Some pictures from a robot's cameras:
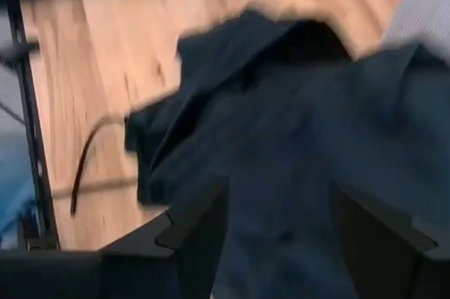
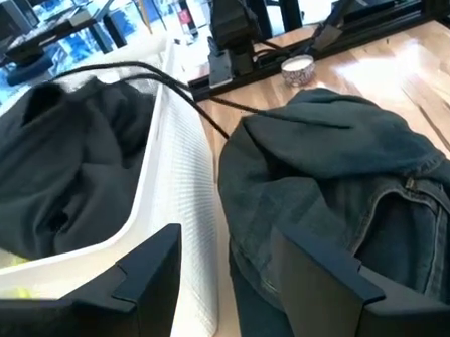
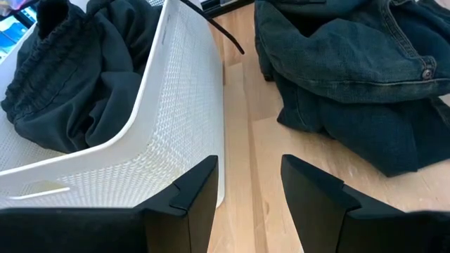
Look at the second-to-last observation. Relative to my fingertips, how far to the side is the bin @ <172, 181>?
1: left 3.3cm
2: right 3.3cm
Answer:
1
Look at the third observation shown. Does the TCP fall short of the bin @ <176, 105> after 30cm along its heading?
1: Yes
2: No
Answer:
2
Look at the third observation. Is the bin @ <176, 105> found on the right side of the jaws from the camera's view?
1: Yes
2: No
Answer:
2
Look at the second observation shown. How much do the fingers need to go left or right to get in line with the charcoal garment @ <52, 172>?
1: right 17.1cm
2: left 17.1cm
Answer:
2
